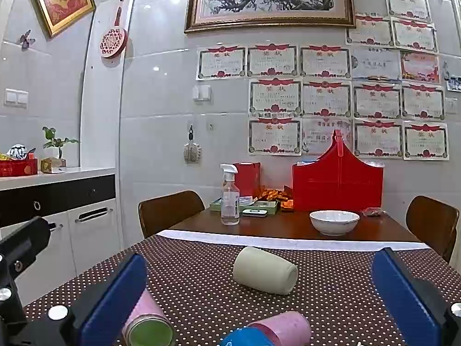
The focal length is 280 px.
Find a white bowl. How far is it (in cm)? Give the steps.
Position in the image: (334, 222)
Opposite edges: (311, 223), (358, 223)
Size in pixels = 358 − 311 = 47 px
Real size ≈ 15.2 cm
Depth = focal length × real size ÷ size in pixels = 280 × 15.2 ÷ 47 = 90.6 cm
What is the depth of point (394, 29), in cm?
131.0
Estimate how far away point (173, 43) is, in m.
1.534
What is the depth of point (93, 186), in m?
1.425
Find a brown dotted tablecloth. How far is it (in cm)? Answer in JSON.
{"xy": [203, 301], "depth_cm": 46.6}
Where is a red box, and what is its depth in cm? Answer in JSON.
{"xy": [338, 184], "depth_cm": 122.3}
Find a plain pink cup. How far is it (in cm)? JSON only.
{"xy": [286, 331], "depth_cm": 30.4}
